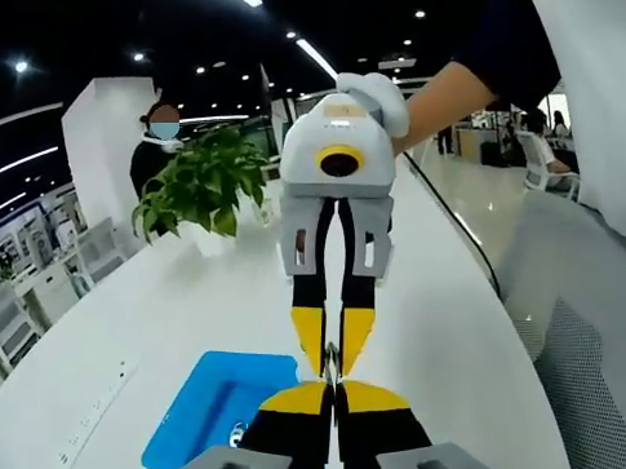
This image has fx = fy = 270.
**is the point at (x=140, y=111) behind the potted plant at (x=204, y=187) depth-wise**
yes

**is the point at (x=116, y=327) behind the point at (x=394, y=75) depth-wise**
no

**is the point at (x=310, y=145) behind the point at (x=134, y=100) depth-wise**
no

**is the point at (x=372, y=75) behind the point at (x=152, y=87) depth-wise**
no

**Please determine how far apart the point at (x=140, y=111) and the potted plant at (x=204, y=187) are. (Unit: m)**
3.36

